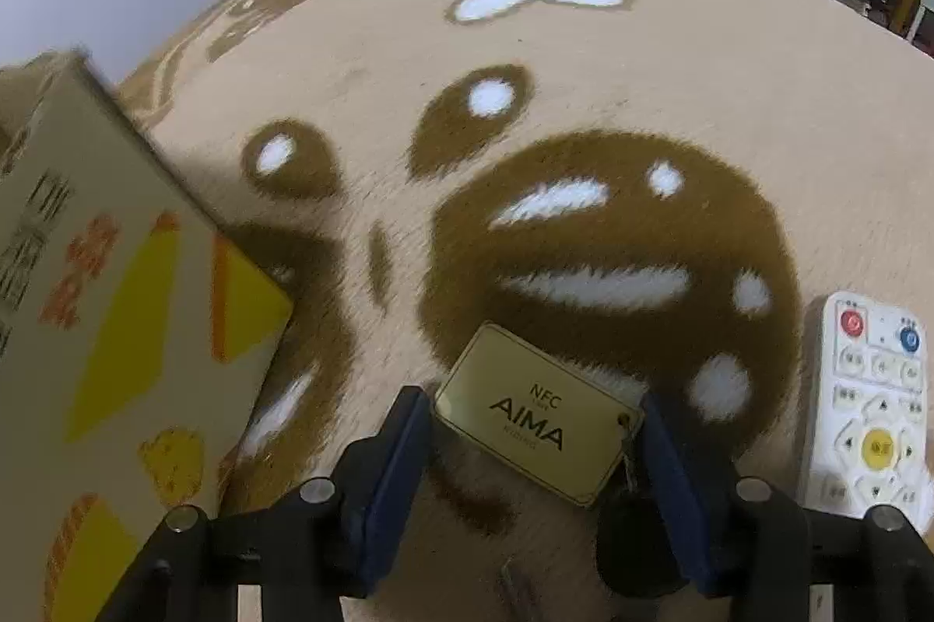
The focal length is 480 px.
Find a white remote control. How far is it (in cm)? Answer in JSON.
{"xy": [866, 417], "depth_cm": 9.7}
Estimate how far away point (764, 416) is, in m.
0.116
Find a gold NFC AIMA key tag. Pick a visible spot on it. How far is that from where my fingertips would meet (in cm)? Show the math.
Where the fingertips would meet: at (536, 407), depth ≈ 12.9 cm
Gold NFC AIMA key tag: at (507, 396), depth ≈ 11.9 cm
Forward = object depth − fingertip depth = 11.9 − 12.9 = -1.0 cm
Right of the fingertips ≈ -0.8 cm
Down from the fingertips ≈ -0.6 cm
Straight-line distance = √(forward² + right² + down²) = √((-1.0)² + (-0.8)² + (-0.6)²) = 1.4 cm
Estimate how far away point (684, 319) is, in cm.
13.0
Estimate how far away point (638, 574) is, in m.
0.097
